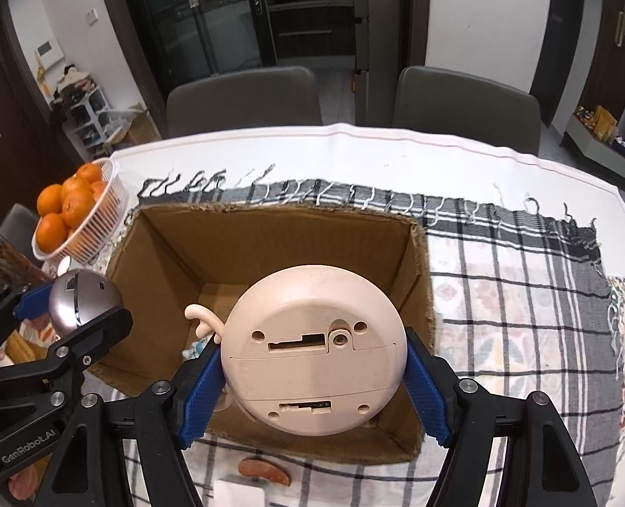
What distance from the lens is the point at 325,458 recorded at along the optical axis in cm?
10.1

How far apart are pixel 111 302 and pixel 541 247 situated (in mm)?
498

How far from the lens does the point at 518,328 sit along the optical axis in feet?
0.829

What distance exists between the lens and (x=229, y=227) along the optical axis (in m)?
0.208

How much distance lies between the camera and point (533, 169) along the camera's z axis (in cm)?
40.0

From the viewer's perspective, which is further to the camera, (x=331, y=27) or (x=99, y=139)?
(x=331, y=27)

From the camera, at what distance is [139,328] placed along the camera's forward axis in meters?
0.207

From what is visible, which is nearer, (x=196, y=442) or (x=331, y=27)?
(x=196, y=442)

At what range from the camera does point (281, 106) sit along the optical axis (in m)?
0.492

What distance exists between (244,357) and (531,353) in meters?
0.335

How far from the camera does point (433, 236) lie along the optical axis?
335mm

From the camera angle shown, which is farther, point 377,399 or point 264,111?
point 264,111

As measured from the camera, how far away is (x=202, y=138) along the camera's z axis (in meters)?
0.527

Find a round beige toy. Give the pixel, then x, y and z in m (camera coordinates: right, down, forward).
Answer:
(314,356), at (0.001, 0.034, 0.085)

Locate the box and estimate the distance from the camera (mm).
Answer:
(274, 244), 219 mm

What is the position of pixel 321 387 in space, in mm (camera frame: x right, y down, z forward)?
(3, 47, 87)

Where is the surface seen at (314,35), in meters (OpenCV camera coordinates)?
(0.025, -2.422, 2.302)

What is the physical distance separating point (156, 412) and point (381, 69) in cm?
162.1

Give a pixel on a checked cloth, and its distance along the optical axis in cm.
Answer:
[530, 266], 29.3 cm

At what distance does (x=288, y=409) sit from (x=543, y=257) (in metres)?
0.414

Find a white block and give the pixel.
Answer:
[239,499]
